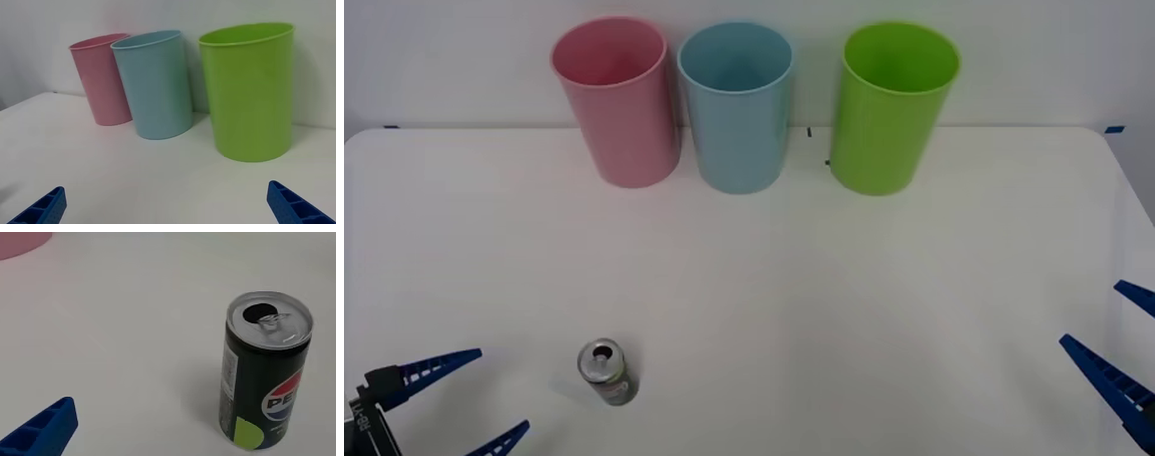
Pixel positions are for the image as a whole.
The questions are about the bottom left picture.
Judging from the image, the can at (266, 383) is about 4.3 inches long.
Edge to edge, the can at (266, 383) spans 2.0 inches.
